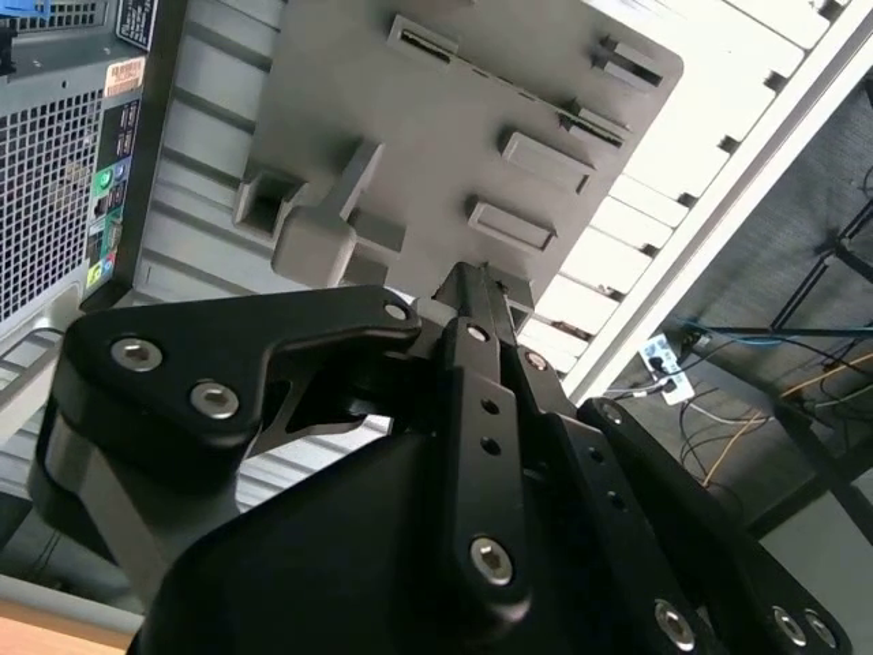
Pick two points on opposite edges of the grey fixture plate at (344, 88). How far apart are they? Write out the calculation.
Real size ≈ 23.4 cm
Edges: (254, 142), (632, 151)
Size in the image = √((632 - 254)² + (151 - 142)²) = 378 px
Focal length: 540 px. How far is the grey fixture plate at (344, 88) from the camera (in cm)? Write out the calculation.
Distance from the camera = focal length · real size / size in the image = 540 · 23.4 / 378 = 33.4 cm
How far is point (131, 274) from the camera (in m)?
0.377
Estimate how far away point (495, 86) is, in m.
0.312
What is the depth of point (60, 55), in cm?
24.1
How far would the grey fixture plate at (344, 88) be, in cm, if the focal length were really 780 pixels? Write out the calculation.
Distance from the camera = focal length · real size / size in the image = 780 · 23.4 / 378 = 48.3 cm
